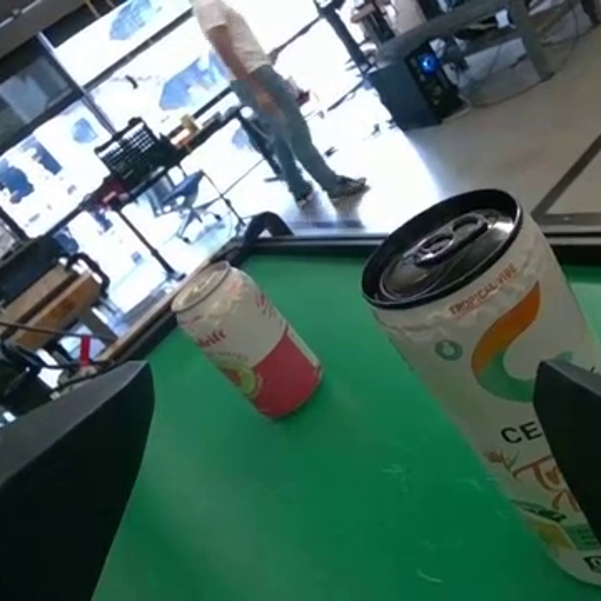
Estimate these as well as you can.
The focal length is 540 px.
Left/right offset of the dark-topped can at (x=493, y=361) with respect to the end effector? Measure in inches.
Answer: right 1.8 inches
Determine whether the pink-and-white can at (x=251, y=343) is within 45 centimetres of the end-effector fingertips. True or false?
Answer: true
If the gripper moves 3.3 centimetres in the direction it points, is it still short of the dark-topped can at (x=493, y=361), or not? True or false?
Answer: true
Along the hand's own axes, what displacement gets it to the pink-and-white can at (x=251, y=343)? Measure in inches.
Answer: left 2.1 inches, down 4.5 inches, forward 10.7 inches
